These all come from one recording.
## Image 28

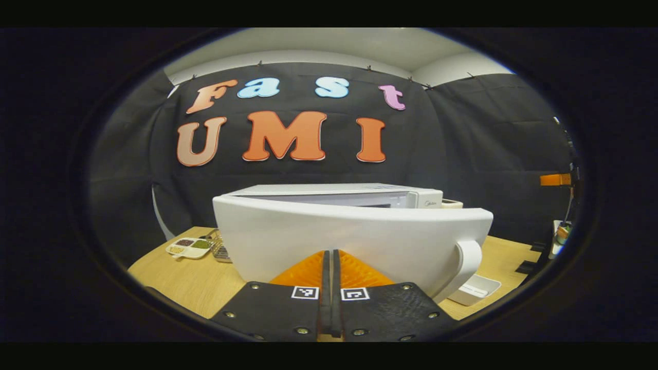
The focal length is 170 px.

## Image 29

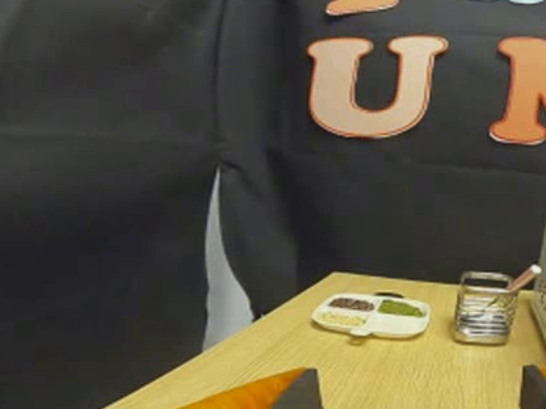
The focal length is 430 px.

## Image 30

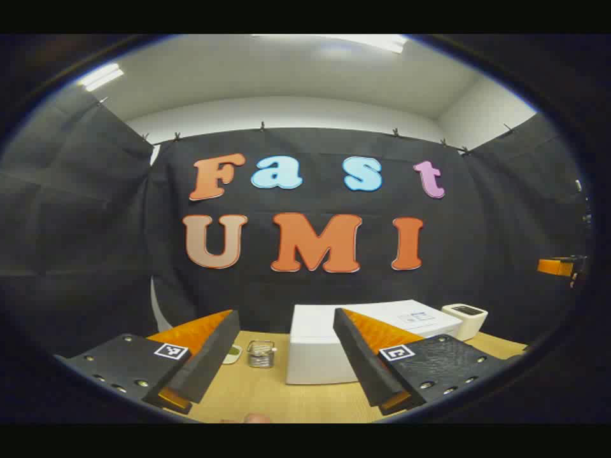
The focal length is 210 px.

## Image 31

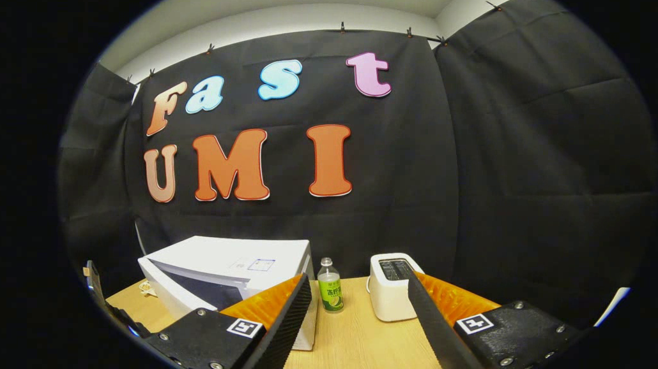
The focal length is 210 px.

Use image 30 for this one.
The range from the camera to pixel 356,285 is 80 cm.
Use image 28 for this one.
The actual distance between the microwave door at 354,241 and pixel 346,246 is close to 1 cm.
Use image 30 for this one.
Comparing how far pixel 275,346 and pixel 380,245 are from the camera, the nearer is pixel 275,346.
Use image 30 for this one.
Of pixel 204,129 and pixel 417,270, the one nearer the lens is pixel 417,270.
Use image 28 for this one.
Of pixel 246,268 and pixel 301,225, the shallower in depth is pixel 301,225.
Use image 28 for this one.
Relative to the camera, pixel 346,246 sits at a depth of 16 cm.
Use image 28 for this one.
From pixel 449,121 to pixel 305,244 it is 122 cm.
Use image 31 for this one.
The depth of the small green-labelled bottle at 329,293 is 47 cm.
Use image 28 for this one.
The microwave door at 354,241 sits 16 cm from the camera.
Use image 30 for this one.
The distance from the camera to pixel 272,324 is 78 cm.
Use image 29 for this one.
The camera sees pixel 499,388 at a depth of 36 cm.
